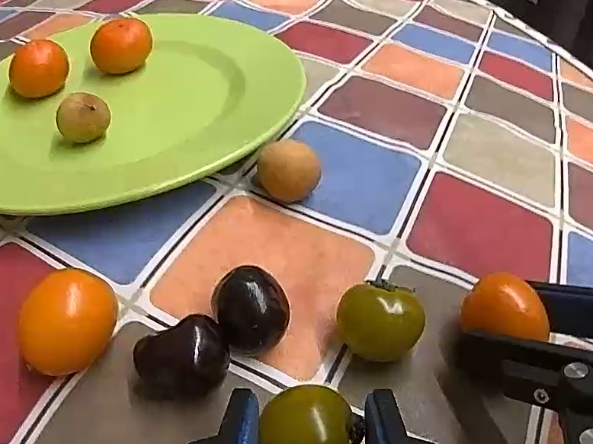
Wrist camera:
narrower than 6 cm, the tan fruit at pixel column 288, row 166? yes
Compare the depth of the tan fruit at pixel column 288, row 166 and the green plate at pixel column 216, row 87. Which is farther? green plate
